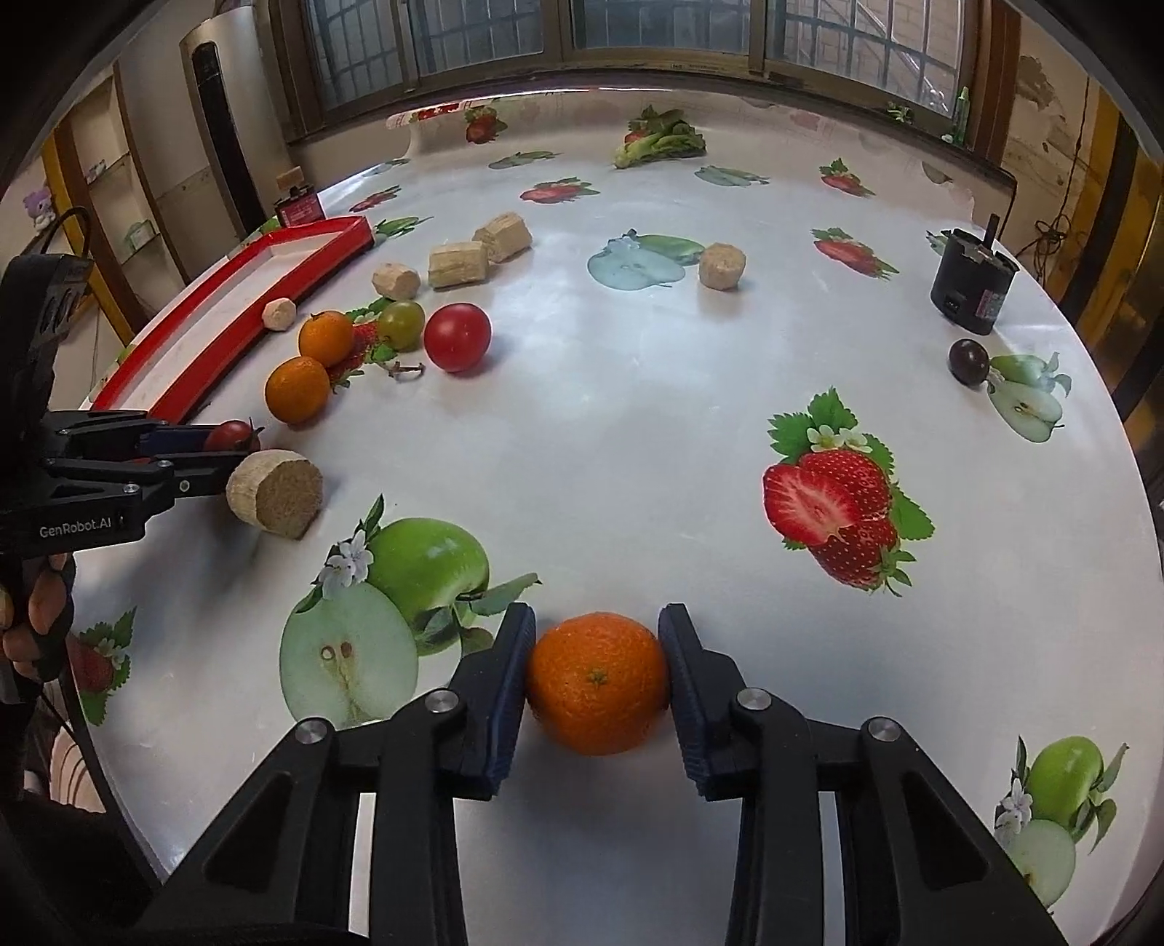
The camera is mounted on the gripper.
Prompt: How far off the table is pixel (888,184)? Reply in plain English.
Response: Pixel (888,184) is 2.0 centimeters above the table.

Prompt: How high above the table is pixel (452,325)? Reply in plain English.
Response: Relative to the table, the height of pixel (452,325) is 2.4 centimeters.

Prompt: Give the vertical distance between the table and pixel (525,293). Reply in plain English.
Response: Relative to the table, the height of pixel (525,293) is 0.0 centimeters.

